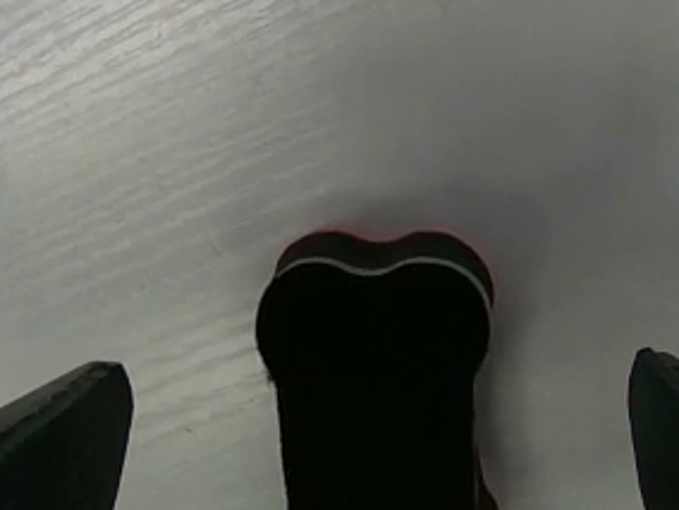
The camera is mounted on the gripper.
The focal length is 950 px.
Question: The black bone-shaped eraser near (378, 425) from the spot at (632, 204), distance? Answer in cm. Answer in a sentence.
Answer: The segment joining the black bone-shaped eraser near (378, 425) and the spot at (632, 204) has a length of 5.8 cm.

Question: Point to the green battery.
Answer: I don't see the green battery anywhere in the frame.

